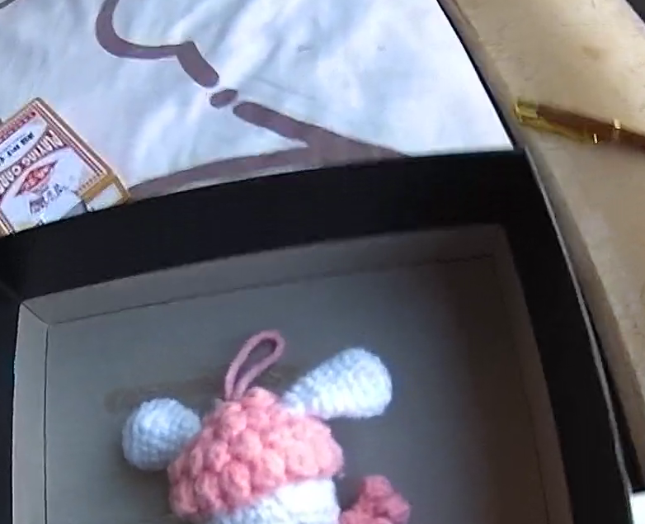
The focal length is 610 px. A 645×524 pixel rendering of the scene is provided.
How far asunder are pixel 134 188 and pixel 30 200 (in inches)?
1.90

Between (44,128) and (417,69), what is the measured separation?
0.614 ft

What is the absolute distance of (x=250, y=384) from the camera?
220mm

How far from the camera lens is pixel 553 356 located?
7.18 inches

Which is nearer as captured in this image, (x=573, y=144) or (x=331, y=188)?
(x=331, y=188)

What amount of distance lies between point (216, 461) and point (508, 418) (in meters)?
0.108

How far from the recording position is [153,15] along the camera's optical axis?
342mm

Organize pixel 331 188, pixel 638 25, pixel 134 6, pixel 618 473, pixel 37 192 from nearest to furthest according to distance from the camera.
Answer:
pixel 618 473
pixel 331 188
pixel 37 192
pixel 134 6
pixel 638 25

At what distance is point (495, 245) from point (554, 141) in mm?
147

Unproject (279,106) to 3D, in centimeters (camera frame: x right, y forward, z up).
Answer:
(-2.0, 29.0, 7.6)

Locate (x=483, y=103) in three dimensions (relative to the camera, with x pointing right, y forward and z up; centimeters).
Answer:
(8.3, 30.7, 8.5)

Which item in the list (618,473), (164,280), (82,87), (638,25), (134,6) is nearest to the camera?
(618,473)

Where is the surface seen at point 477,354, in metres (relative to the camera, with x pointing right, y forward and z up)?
(0.056, 0.214, -0.032)

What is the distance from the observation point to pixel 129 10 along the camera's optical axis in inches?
13.71

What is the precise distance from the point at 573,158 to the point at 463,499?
0.718 feet

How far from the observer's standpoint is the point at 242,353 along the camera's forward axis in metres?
0.223

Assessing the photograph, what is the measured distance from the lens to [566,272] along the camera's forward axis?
167 millimetres

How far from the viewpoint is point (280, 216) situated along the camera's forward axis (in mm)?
209

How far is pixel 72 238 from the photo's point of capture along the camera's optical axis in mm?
199

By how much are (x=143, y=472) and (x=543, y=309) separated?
150 millimetres

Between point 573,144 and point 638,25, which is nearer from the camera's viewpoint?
point 573,144

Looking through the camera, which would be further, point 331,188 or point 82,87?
point 82,87

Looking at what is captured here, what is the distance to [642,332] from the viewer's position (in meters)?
0.275
